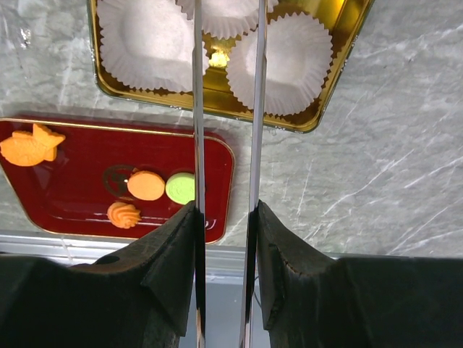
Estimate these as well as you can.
### How is the orange fish positioned relative to the gripper's fingertips? Answer with x, y, z in centimetres, where the camera axes are x right, y down, z forward.
(-20.4, -4.2, 12.9)

### where's the orange swirl relative to the fingertips? xyz in centimetres, axes x right, y down, z forward
(-13.4, 3.4, 19.8)

